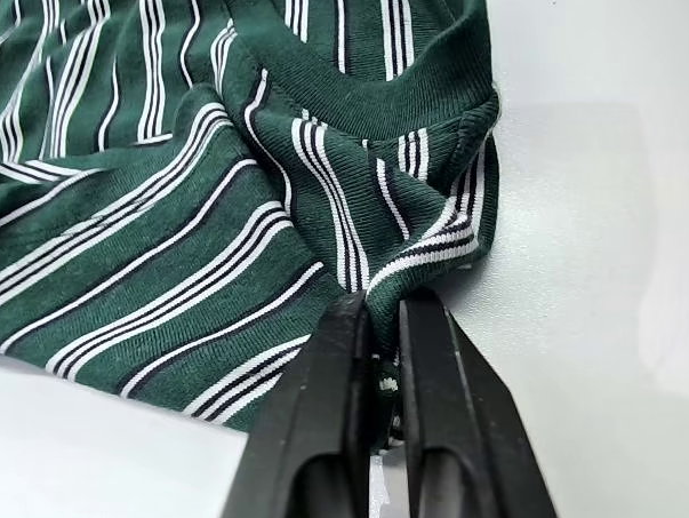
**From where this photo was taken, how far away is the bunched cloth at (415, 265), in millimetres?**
79 millimetres.

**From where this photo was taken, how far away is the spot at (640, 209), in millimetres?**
97 millimetres.

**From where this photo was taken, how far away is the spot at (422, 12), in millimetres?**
125 millimetres.

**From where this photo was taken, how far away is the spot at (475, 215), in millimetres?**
100 millimetres.

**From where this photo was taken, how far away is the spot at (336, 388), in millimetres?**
60 millimetres.

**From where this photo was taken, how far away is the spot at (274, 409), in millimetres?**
57 millimetres.

